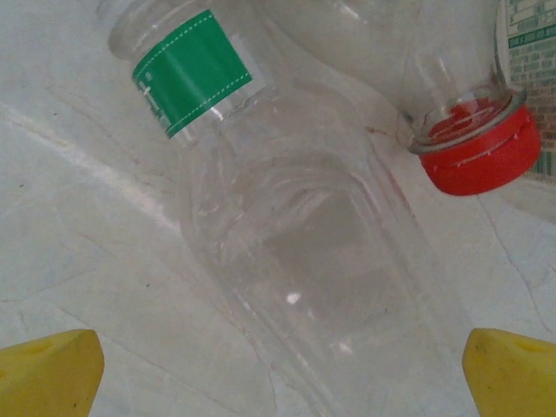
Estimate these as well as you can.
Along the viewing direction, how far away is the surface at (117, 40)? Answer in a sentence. The distance from the camera to the surface at (117, 40) comes out to 123 millimetres.
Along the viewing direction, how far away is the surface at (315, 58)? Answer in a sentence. The distance from the camera to the surface at (315, 58) comes out to 126 millimetres.
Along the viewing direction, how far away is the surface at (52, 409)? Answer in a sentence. The distance from the camera to the surface at (52, 409) comes out to 74 millimetres.
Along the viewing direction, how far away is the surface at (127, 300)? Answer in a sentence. The distance from the camera to the surface at (127, 300) comes out to 156 millimetres.
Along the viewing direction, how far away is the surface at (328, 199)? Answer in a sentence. The distance from the camera to the surface at (328, 199) comes out to 143 millimetres.
